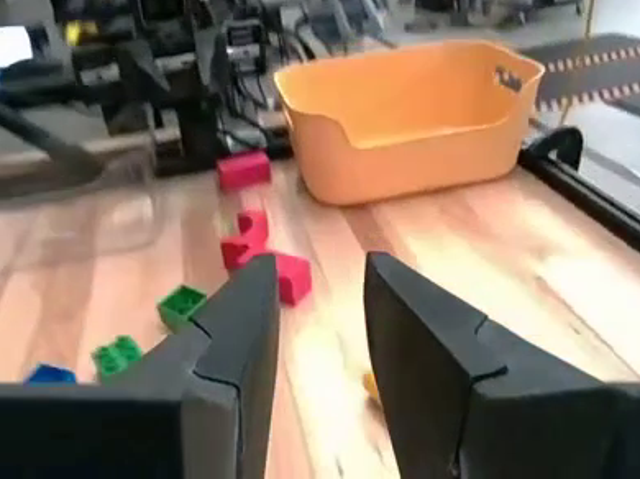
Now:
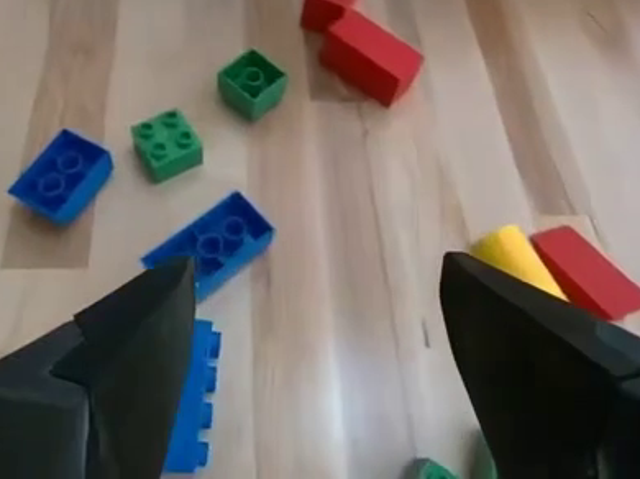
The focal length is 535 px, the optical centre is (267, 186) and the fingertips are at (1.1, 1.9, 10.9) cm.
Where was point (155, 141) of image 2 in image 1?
[108, 358]
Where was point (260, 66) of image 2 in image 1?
[187, 294]
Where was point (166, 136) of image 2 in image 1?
[117, 353]
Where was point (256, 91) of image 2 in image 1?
[186, 310]
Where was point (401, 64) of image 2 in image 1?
[293, 269]
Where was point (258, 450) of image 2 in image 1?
out of view
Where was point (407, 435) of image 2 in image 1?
out of view
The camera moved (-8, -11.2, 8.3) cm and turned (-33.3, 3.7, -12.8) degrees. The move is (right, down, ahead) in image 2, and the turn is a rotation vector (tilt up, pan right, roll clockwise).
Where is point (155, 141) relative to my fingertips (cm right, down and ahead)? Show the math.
Match in image 1: (108, 358)
Lens distortion: small
Corrected for the turn = (108, 358) rotated by (33.3, -3.7, 12.8) degrees = (69, -5)
Disparity in y = -5 - 141 = -146 px
Pixels from centre = -5 - 186 = -191 px
Depth = (focal length * move down - pixels from centre * move ahead) / disparity = (535 * (-11.2) - (-191) * 8.3) / (-146) = (-5992 - (-1585.3)) / (-146) = -4406.7 / (-146) = 30.2 cm
Right of the camera = (x - centre x) * depth / focal length = (155 - 267) * 30.2 / 535 = -6.3 cm
Down from the camera = (y - centre y) * depth / focal length = (141 - 186) * 30.2 / 535 = -2.5 cm
From the fingertips = (right, down, depth) - fingertips = (-6.3, -2.5, 30.2) - (1.1, 1.9, 10.9) = (-7.4, -4.4, 19.3) cm
Would the fingertips close on that exact spot? no
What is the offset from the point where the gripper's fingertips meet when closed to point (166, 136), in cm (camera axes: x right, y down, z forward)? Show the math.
Match in image 1: (117, 353)
Lens distortion: small
Corrected for the turn = (117, 353) rotated by (33.3, -3.7, 12.8) degrees = (78, -8)
Disparity in y = -8 - 136 = -144 px
Pixels from centre = -8 - 186 = -194 px
Depth = (focal length * move down - pixels from centre * move ahead) / disparity = (535 * (-11.2) - (-194) * 8.3) / (-144) = (-5992 - (-1610.2)) / (-144) = -4381.8 / (-144) = 30.4 cm
Right of the camera = (x - centre x) * depth / focal length = (166 - 267) * 30.4 / 535 = -5.7 cm
Down from the camera = (y - centre y) * depth / focal length = (136 - 186) * 30.4 / 535 = -2.8 cm
From the fingertips = (right, down, depth) - fingertips = (-5.7, -2.8, 30.4) - (1.1, 1.9, 10.9) = (-6.8, -4.7, 19.5) cm
Would the fingertips close on that exact spot? no
